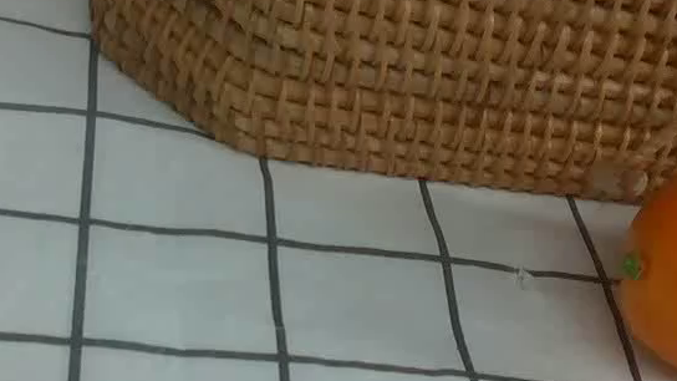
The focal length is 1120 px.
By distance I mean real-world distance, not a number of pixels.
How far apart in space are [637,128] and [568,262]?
0.139 ft

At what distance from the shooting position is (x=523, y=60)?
0.304 m

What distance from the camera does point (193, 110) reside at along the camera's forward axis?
318 mm

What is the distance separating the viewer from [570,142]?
32.5 cm

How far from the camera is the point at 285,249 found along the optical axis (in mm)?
296

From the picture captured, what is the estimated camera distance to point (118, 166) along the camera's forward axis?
0.302m

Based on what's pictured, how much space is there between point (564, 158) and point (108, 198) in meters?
0.131

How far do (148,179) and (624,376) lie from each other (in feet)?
0.447

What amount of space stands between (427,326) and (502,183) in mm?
64

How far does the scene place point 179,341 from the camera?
262 millimetres

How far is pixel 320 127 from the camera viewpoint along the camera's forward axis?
31.5 centimetres

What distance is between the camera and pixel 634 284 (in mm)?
283

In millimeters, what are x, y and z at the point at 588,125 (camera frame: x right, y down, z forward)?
(70, -18, 323)

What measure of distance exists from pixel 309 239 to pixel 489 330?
53 millimetres

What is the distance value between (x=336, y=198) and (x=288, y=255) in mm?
29

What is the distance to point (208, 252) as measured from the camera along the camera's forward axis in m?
0.287

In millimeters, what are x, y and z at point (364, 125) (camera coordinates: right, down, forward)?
(7, -18, 314)

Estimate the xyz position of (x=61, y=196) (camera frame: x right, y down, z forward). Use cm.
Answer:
(-7.1, 0.1, 28.7)
